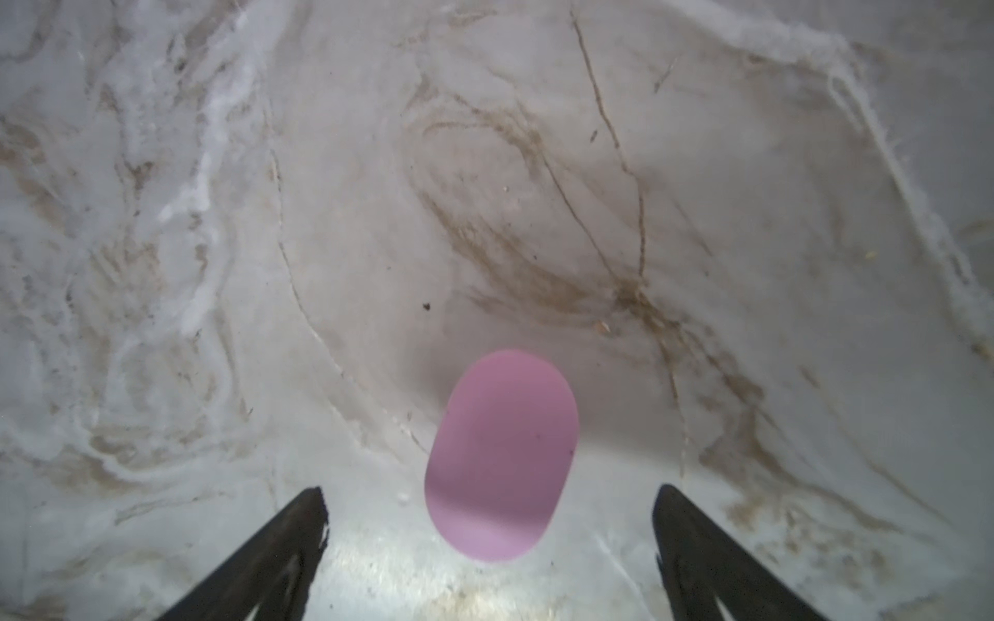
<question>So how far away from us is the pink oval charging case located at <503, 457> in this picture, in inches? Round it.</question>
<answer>The depth is 4 inches.</answer>
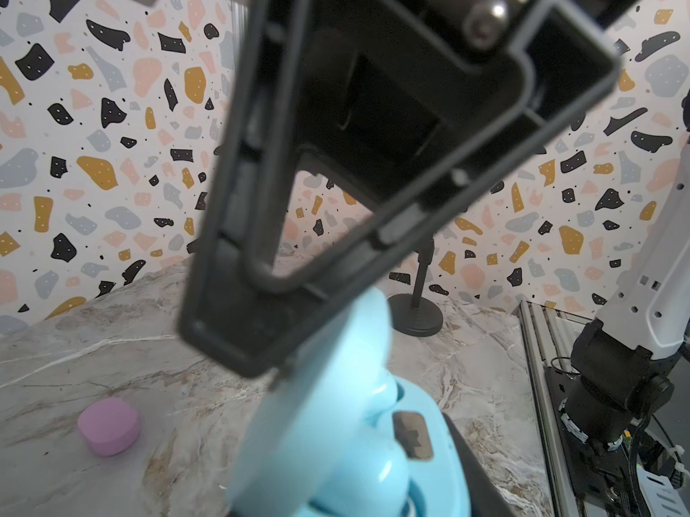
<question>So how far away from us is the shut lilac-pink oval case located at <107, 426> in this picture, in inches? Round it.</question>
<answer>The depth is 12 inches.</answer>
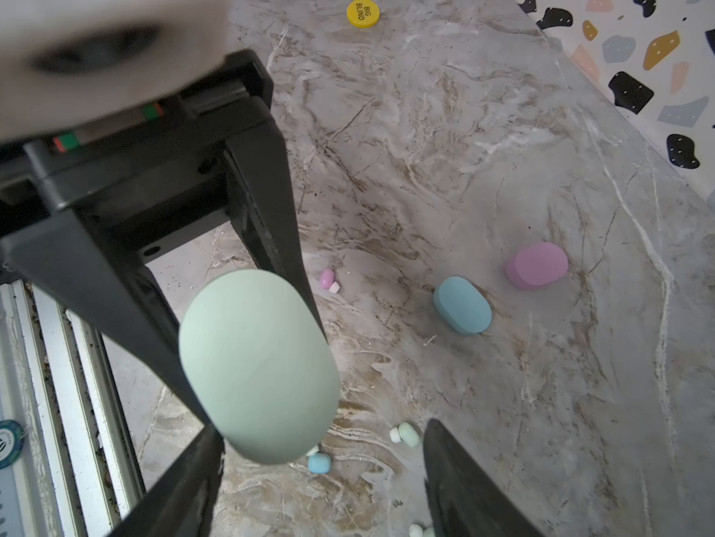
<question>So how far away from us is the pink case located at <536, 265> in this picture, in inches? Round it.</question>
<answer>The depth is 13 inches.</answer>
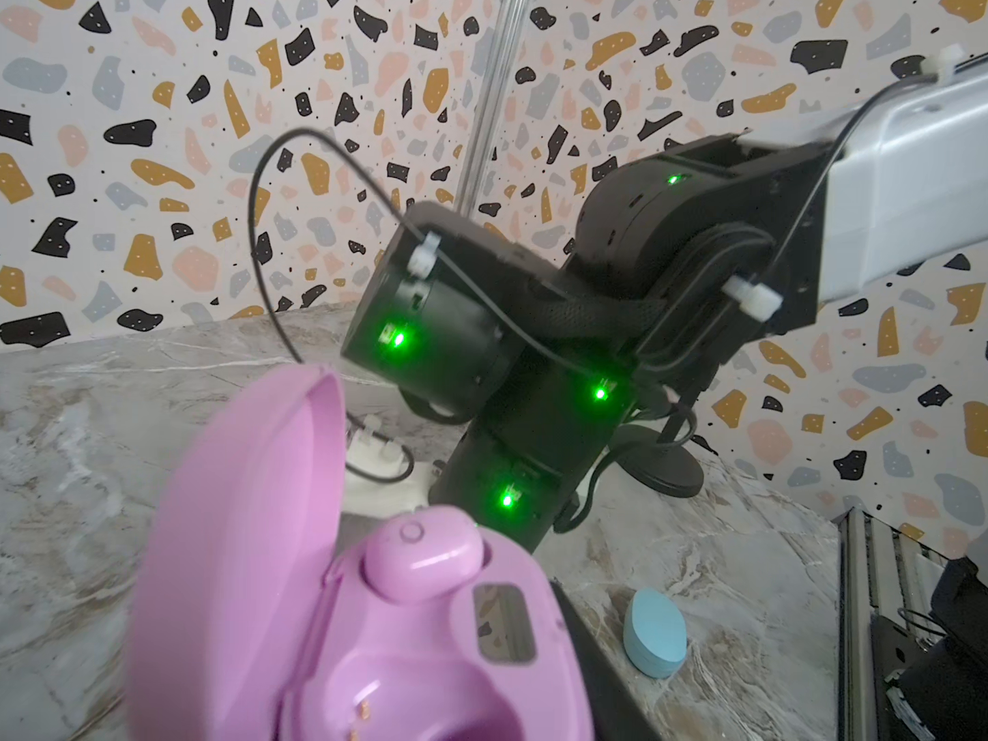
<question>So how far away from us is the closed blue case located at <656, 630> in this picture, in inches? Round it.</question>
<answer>The depth is 14 inches.</answer>
